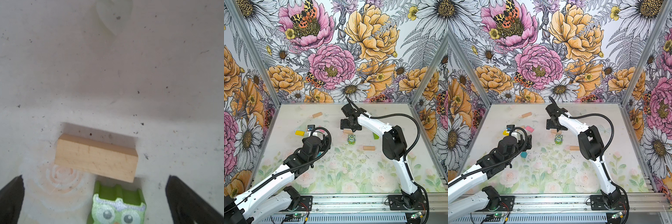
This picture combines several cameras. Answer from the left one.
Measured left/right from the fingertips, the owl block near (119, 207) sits 0.023 m to the right.
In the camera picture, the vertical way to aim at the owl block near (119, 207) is down.
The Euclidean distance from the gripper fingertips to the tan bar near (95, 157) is 0.040 m.
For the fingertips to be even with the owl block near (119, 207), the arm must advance 0.016 m.
